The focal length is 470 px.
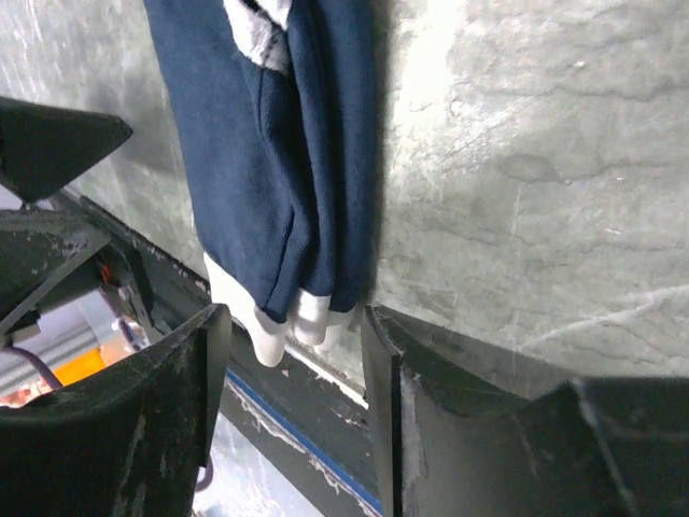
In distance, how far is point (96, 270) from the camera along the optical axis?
1.217ft

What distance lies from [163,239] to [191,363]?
19.5 centimetres

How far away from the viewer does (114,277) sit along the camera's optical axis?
36.9cm

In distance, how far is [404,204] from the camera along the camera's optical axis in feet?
0.401

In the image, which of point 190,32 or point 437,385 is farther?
point 190,32

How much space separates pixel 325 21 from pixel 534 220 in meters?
0.063

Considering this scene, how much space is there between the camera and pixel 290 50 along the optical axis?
0.351 feet

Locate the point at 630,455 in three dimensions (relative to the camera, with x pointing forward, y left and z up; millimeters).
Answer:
(33, -19, -13)

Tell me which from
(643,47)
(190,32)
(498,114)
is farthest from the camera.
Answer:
(190,32)

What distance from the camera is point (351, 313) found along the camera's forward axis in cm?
16.0

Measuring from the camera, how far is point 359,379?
178 millimetres

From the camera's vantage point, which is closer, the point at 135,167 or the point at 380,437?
the point at 380,437

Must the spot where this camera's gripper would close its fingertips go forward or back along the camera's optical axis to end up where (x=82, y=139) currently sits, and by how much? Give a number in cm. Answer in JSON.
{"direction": "forward", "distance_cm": 8.4}

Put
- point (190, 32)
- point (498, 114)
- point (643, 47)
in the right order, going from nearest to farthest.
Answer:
point (643, 47) < point (498, 114) < point (190, 32)

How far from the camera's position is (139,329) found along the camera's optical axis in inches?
16.20

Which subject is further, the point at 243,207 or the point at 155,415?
the point at 243,207

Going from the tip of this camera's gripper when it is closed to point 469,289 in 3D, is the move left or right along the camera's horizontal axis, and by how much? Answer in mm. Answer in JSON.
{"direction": "right", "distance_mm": 46}

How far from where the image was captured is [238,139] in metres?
0.133

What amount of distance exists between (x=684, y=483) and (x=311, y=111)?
0.098 metres

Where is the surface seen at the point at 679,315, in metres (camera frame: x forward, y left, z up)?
(0.086, -0.059, -0.010)

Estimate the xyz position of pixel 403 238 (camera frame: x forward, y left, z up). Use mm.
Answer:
(128, -16, 5)

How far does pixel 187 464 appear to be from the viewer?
3.74 inches

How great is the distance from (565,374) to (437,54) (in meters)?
0.076

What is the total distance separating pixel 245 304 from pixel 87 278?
27.0 centimetres

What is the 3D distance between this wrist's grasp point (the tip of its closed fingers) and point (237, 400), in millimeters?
162

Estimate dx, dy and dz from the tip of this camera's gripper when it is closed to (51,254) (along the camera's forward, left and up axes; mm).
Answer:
(18, 94, 19)

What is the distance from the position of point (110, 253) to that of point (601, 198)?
0.344 m
